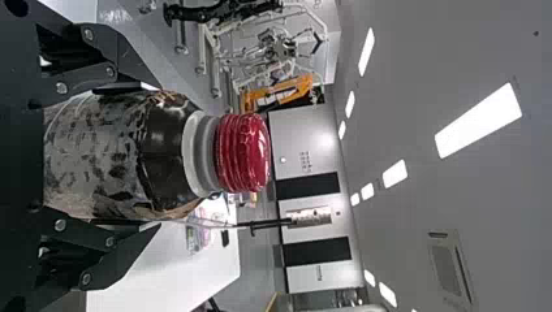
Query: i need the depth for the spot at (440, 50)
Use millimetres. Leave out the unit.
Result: 2855
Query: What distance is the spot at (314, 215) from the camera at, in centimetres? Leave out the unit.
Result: 765.1
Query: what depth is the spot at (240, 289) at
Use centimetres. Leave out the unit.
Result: 429.2
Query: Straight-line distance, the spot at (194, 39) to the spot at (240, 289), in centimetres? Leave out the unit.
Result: 359.2
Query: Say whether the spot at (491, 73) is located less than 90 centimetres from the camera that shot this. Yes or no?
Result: no
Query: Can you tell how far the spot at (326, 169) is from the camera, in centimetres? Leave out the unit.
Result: 772.6
